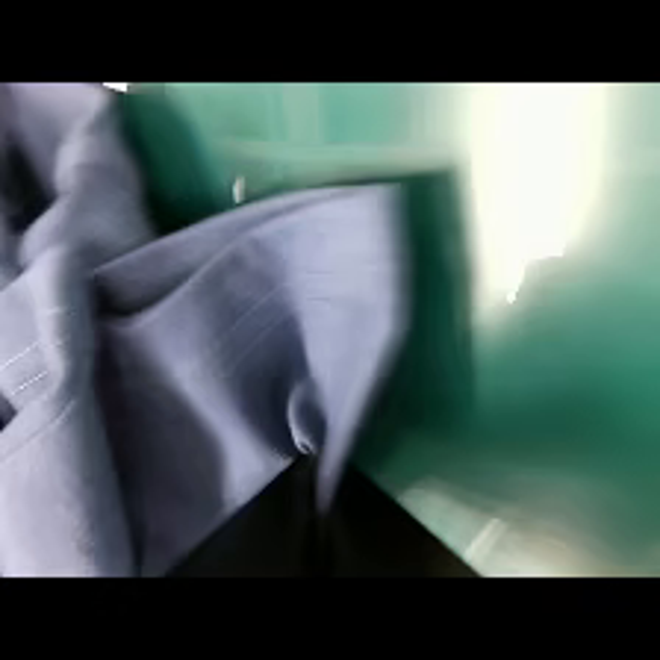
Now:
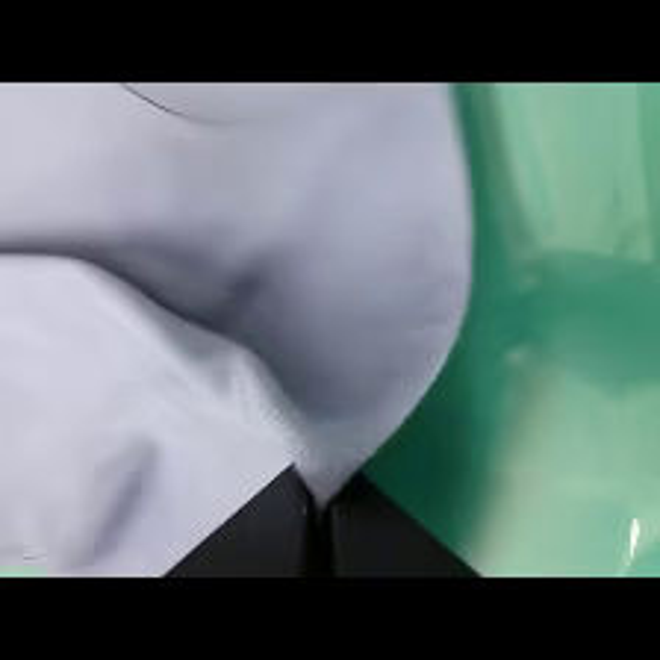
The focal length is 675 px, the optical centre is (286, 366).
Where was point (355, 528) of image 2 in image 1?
on the gripper
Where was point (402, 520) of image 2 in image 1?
on the gripper
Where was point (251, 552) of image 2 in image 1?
on the gripper
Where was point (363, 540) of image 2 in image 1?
on the gripper
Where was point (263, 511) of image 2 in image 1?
on the gripper
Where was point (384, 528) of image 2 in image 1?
on the gripper
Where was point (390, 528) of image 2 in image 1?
on the gripper
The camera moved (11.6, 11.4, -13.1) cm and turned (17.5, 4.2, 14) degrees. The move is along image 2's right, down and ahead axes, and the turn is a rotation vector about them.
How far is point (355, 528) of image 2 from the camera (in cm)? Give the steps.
Same point in image 1: it moves with the camera, so can't triangulate
Estimated depth ~ 12.1 cm
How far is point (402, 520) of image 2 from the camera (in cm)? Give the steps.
Same point in image 1: it moves with the camera, so can't triangulate
Estimated depth ~ 12.3 cm
